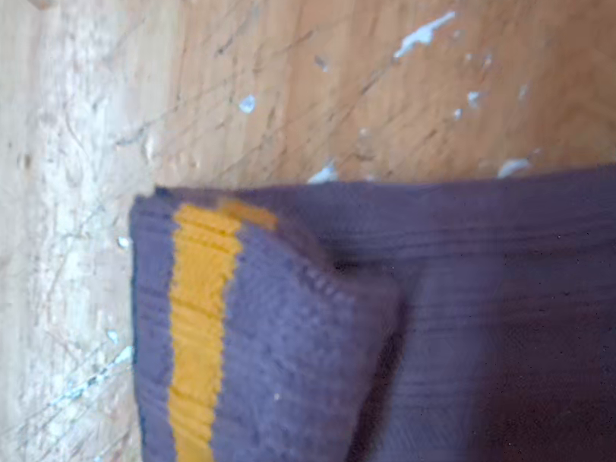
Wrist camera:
What depth does the camera see point (30,166) at? Use mm. No need to be exact. Leave out the unit.
100
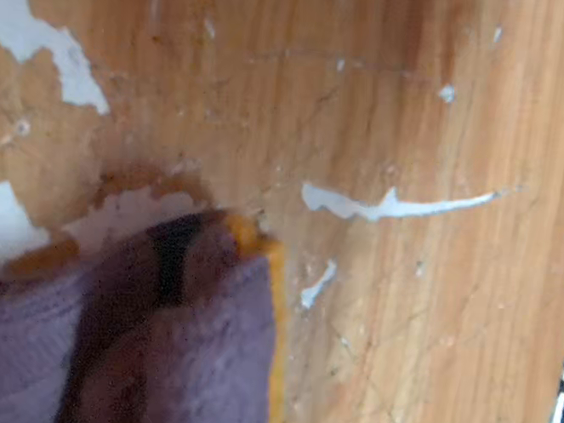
What depth does the camera see point (410,399) at? Use mm. No need to be exact. Leave out the unit.
133
